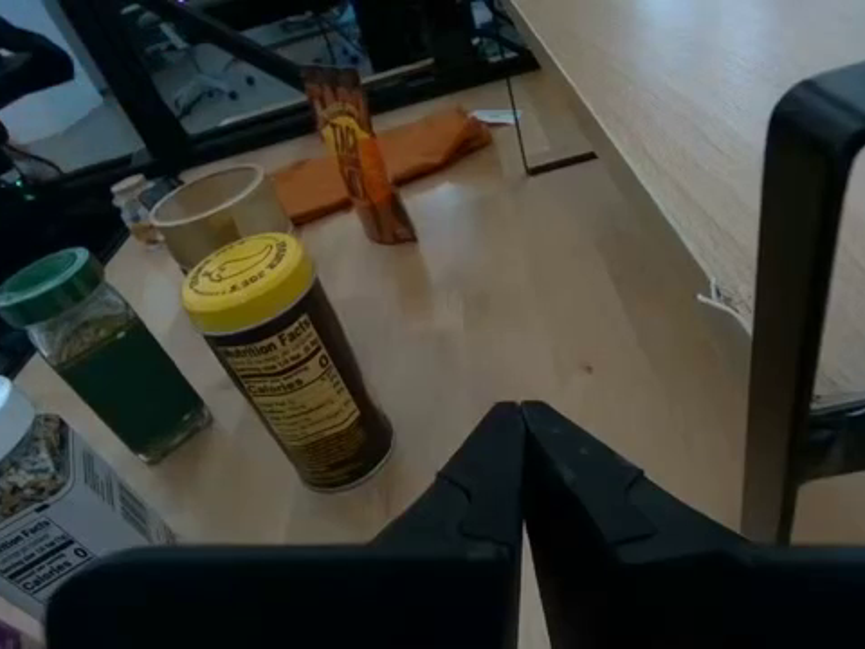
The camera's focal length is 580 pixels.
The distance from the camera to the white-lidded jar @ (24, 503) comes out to 0.190 metres.
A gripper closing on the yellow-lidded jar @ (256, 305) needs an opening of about 0.045 metres.
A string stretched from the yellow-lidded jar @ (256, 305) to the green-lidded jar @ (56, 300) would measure 0.115 metres.
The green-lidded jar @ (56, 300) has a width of 0.042 metres.
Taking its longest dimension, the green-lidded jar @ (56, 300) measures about 0.113 metres.
